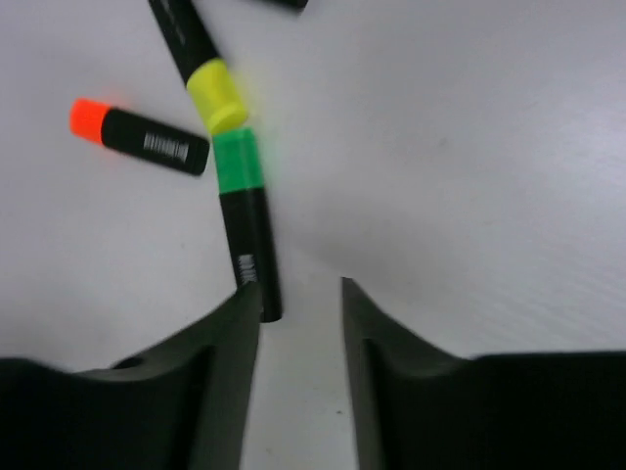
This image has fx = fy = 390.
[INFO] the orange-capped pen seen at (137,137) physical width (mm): 24
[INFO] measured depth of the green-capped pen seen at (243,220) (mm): 203
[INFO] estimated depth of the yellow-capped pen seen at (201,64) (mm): 204
